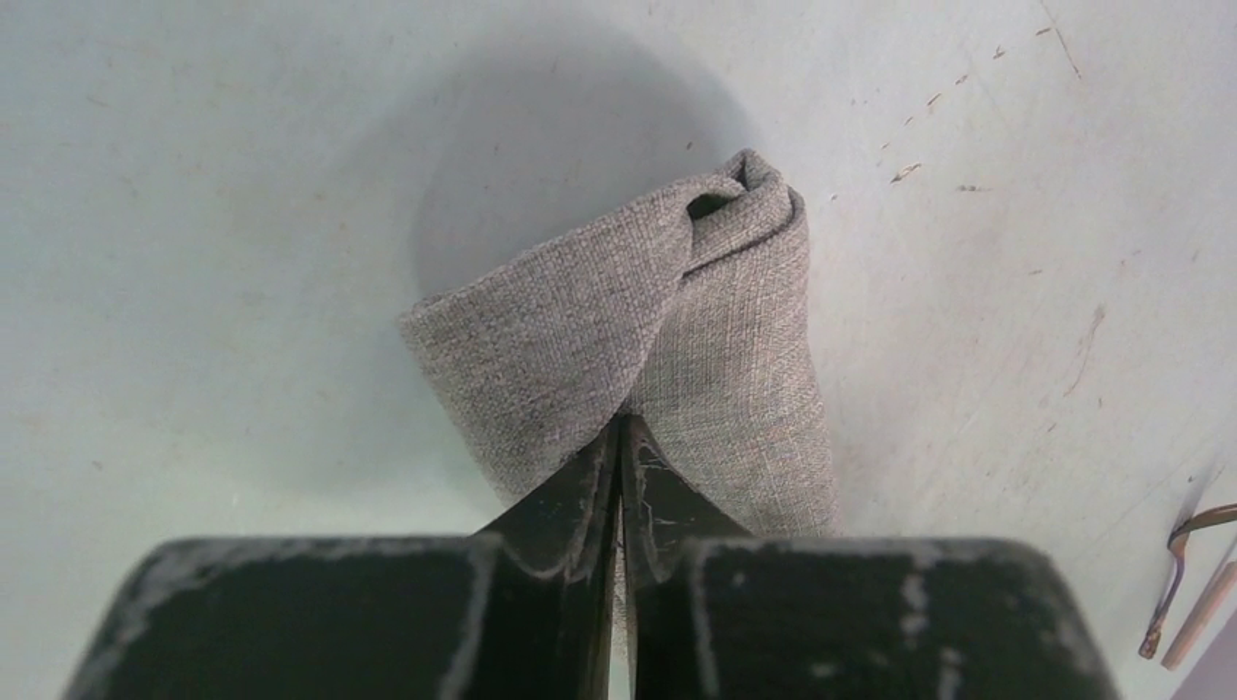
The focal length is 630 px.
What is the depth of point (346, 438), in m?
0.13
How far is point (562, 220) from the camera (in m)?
0.13
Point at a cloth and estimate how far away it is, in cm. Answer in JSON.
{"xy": [642, 320], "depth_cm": 12.7}
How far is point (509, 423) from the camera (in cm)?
12.8
